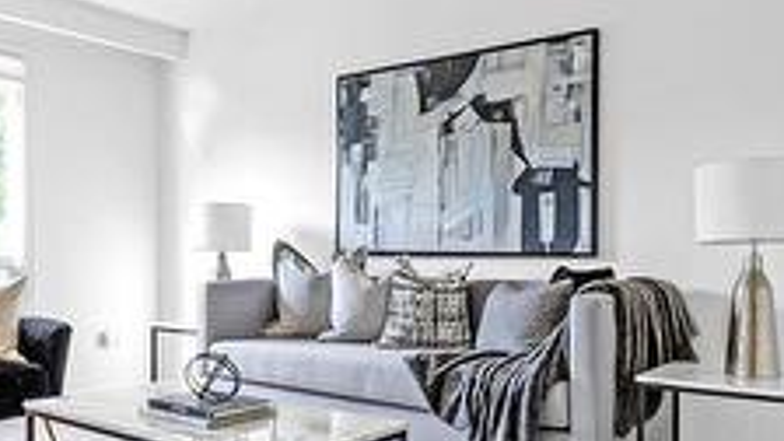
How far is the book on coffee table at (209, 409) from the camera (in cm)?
228.3
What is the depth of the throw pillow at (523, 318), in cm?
302.1
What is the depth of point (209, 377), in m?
2.47
